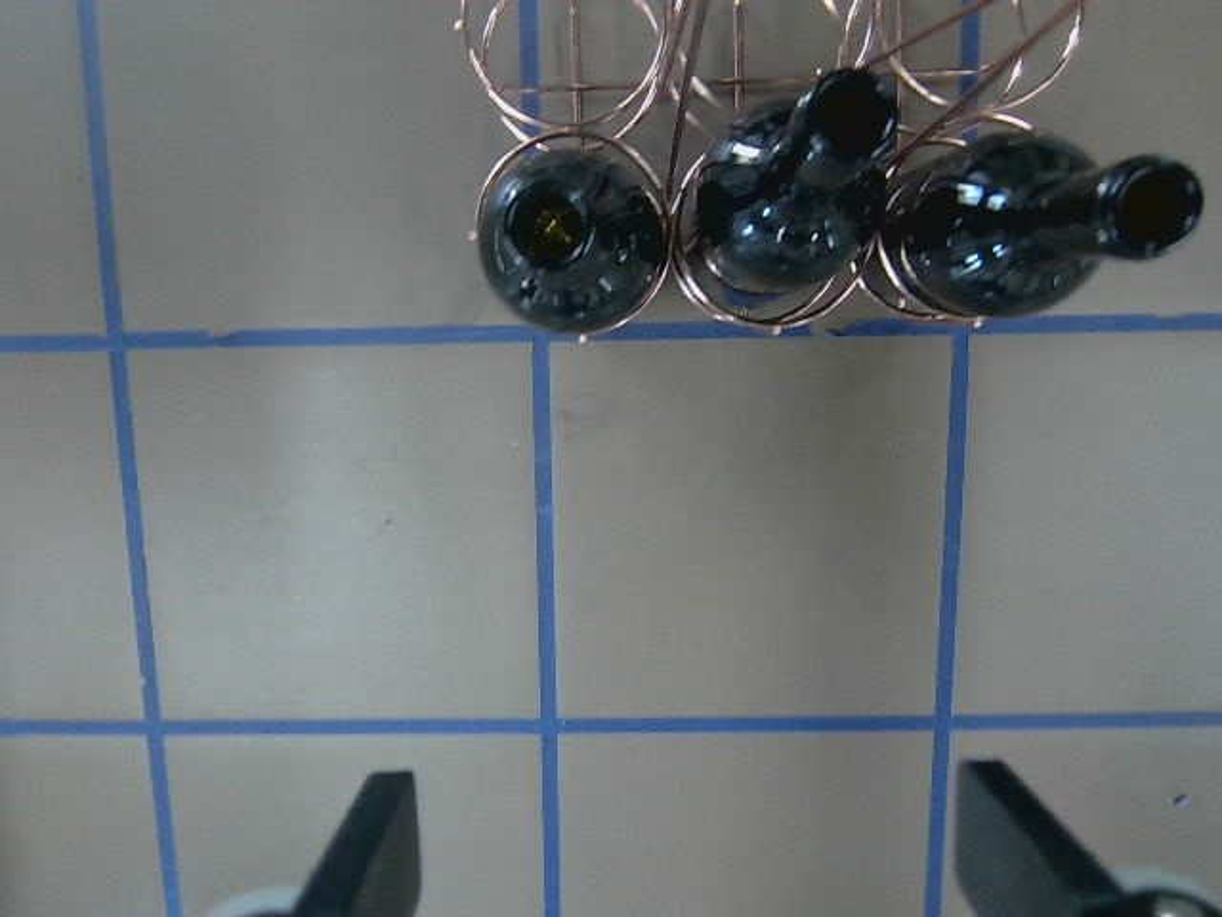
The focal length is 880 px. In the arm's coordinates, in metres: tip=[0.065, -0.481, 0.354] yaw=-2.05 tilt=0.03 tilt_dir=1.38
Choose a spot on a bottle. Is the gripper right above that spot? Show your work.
Bottle: pixel (1007, 220)
Going straight down, the gripper lands at: (656, 495)
Gap right in the image ≈ 0.124 m
Gap up in the image ≈ 0.124 m
Image right, in the arm's axes = (cos(yaw), sin(yaw)) = (cos(-2.05), sin(-2.05)) = (-0.461, -0.887)
Image up, in the arm's axes = (-sin(yaw), cos(yaw)) = (0.887, -0.461)
Move = gap right · image right + gap up · image up = 0.124 · (-0.461, -0.887) + 0.124 · (0.887, -0.461) = (0.053, -0.167) m
Goal = tip + move = (0.065, -0.481) + (0.053, -0.167) = (0.118, -0.648) m
Length of the move = √(0.053² + (-0.167)²) = 0.175 m
Lined up (within 0.02 m)? 0.175 ≥ 0.02, so no
